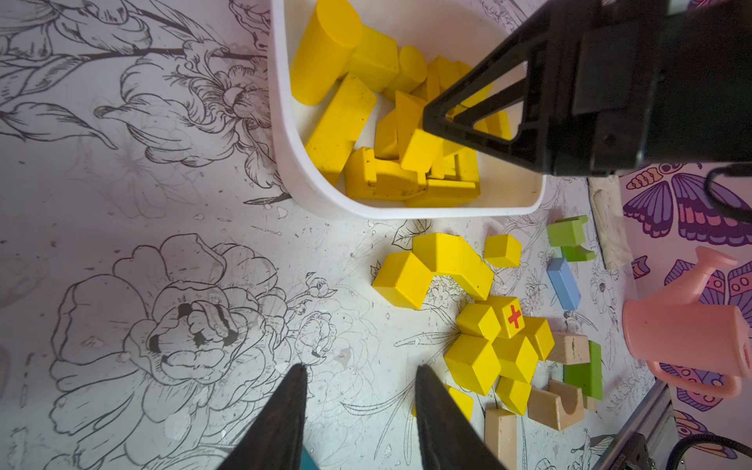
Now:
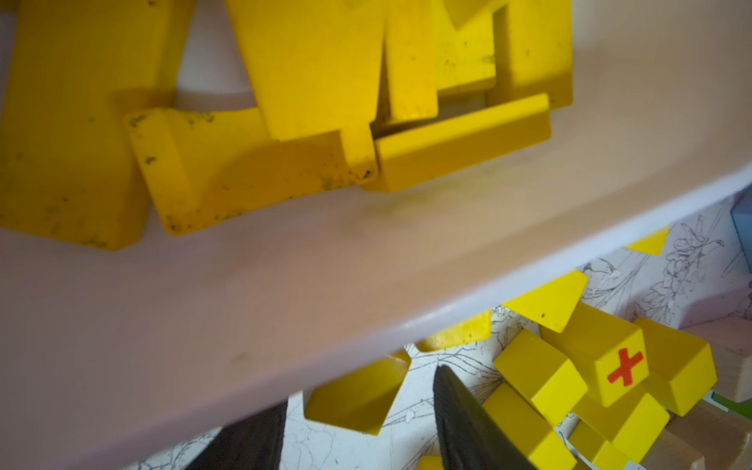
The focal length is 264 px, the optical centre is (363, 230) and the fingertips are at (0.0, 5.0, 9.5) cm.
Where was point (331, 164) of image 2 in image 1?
[408, 185]
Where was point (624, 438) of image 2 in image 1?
[520, 362]
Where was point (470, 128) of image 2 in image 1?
[453, 185]
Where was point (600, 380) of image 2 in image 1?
[505, 320]
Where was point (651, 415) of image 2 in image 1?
[530, 351]
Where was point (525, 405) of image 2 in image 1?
[474, 337]
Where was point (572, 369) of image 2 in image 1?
[493, 312]
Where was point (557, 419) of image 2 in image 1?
[490, 338]
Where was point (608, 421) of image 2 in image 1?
[512, 352]
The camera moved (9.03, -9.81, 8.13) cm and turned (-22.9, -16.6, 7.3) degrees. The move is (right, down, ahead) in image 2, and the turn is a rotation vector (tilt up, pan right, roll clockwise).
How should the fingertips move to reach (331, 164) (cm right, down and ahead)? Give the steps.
Match in image 1: (408, 185)
Lens distortion: small
Corrected for the turn = (408, 185) rotated by (22.9, 16.6, -7.3) degrees = (495, 35)
Disparity in x = 495 − 331 = 164 px
Pixels from centre = 495 − 363 = 132 px
Depth = (focal length × move right − pixels from centre × move ahead) / disparity = (264 × 9.03 − 132 × 8.13) / 164 = (2383.92 − 1073.16) / 164 = 1310.76 / 164 = 8.0 cm
Right of the camera = (x − centre x) × depth / focal length = (331 − 363) × 8.0 / 264 = -1.0 cm
Down from the camera = (y − centre y) × depth / focal length = (164 − 230) × 8.0 / 264 = -2.0 cm
Offset = (right, down, depth) − fingertips = (-1.0, -2.0, 8.0) − (0.0, 5.0, 9.5) = (-1.0, -7.0, -1.5) cm
Is that point where the fingertips would close? no
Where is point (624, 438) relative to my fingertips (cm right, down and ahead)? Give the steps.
Match in image 1: (520, 362)
Lens distortion: small
Corrected for the turn = (520, 362) rotated by (22.9, 16.6, -7.3) degrees = (634, 235)
Disparity in y = 235 − 438 = -203 px
Pixels from centre = 235 − 230 = 5 px
Depth = (focal length × move down − pixels from centre × move ahead) / disparity = (264 × (-9.81) − 5 × 8.13) / (-203) = (-2589.84 − 40.65) / (-203) = -2630.49 / (-203) = 13.0 cm
Right of the camera ≈ 13.0 cm
Down from the camera ≈ 9.6 cm
Offset = (right, down, depth) − fingertips = (13.0, 9.6, 13.0) − (0.0, 5.0, 9.5) = (13.0, 4.6, 3.5) cm
Is that point where the fingertips would close? no
